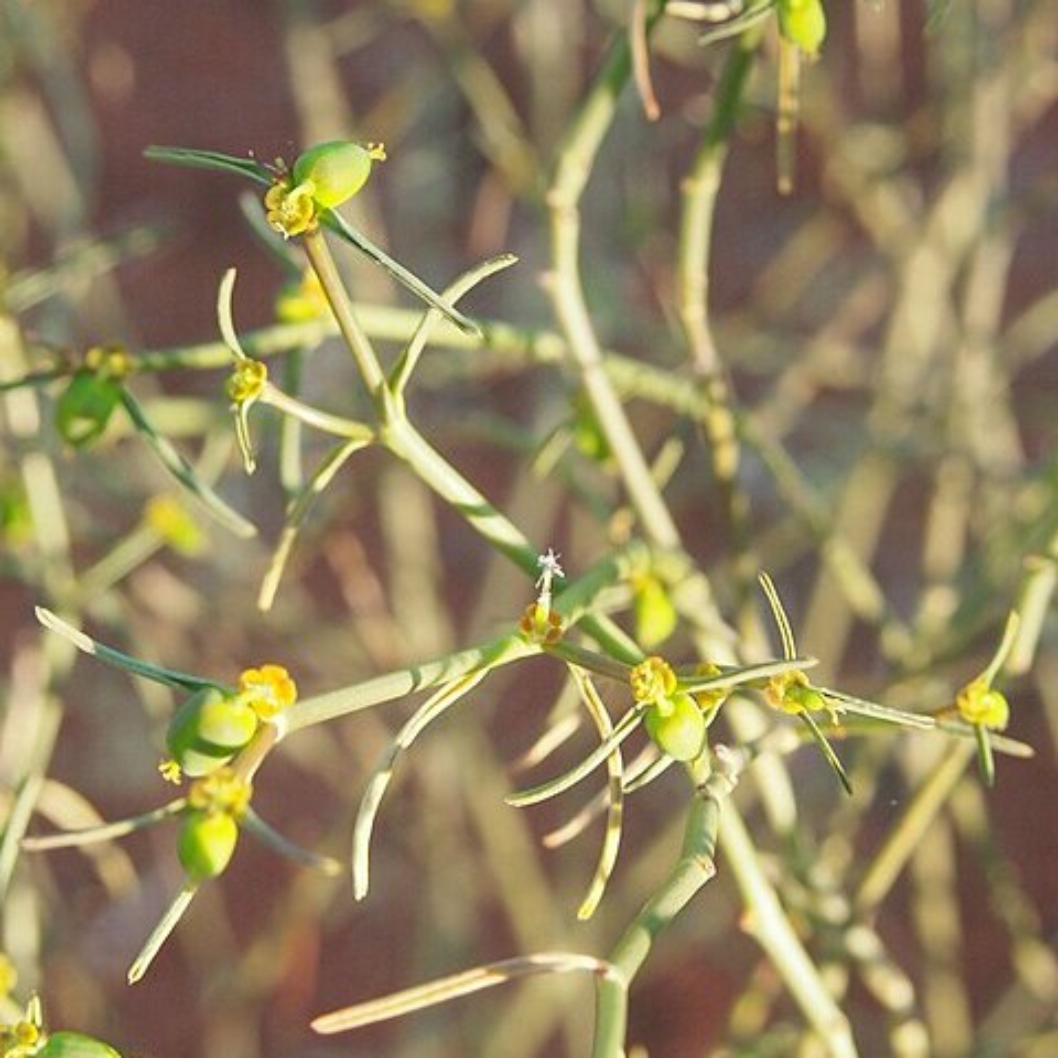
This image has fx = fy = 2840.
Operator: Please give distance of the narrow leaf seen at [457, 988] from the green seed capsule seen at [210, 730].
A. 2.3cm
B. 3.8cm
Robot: A. 2.3cm
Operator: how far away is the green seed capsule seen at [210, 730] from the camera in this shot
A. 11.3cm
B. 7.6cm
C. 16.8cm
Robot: C. 16.8cm
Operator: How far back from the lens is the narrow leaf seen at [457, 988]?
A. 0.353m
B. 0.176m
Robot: B. 0.176m
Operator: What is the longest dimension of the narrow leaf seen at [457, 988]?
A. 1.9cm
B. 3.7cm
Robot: A. 1.9cm
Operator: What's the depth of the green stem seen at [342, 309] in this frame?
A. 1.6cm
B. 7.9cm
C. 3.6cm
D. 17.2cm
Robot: D. 17.2cm
